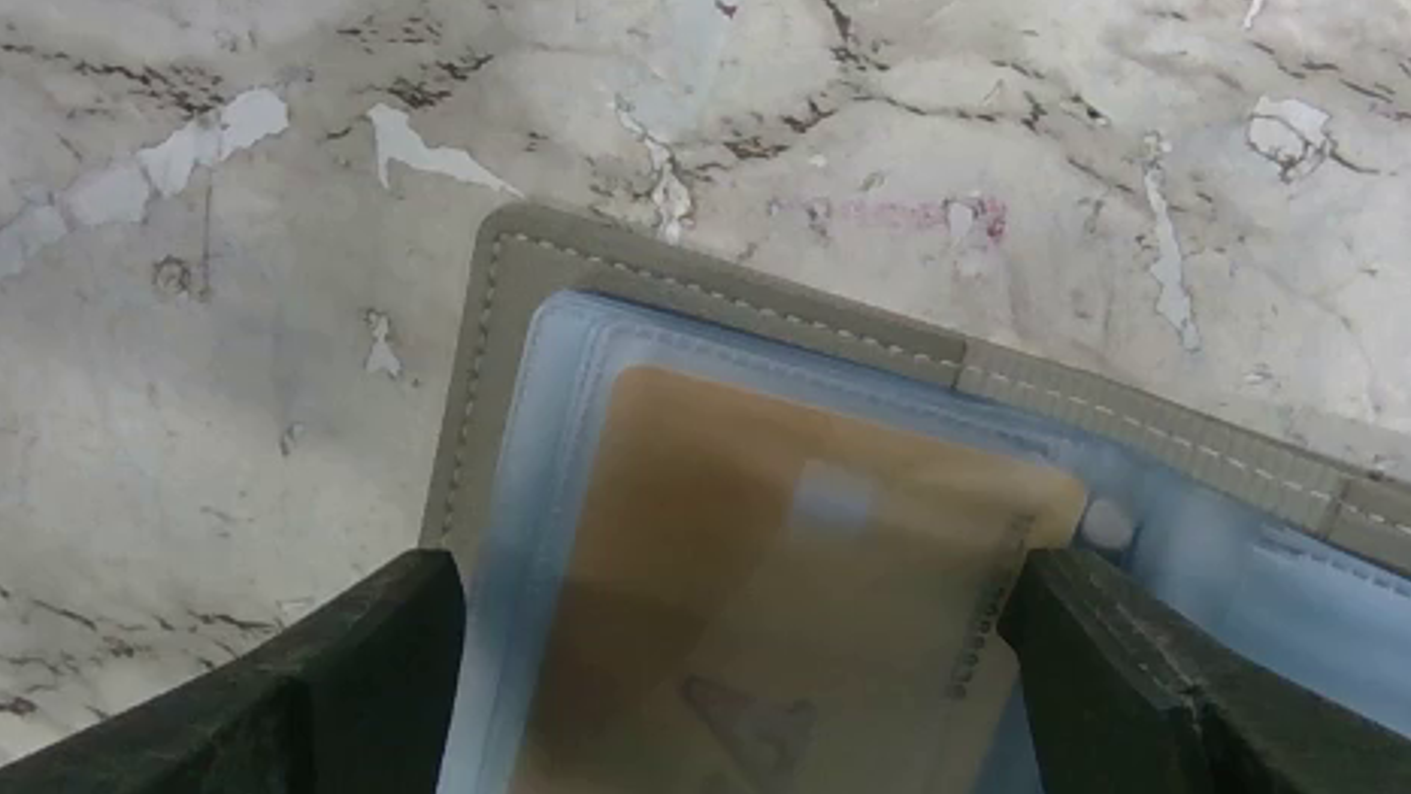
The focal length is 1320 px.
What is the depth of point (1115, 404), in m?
0.15
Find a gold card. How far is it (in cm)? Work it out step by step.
Position in the image: (779, 671)
Opposite edges: (543, 669), (972, 779)
Size in the image = √((972 − 543)² + (779 − 669)²) = 443 px
Real size ≈ 5.3 cm
Distance = focal length × real size ÷ size in the image = 1320 × 5.3 ÷ 443 = 15.8 cm
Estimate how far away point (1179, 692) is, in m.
0.10
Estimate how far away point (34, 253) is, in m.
0.17
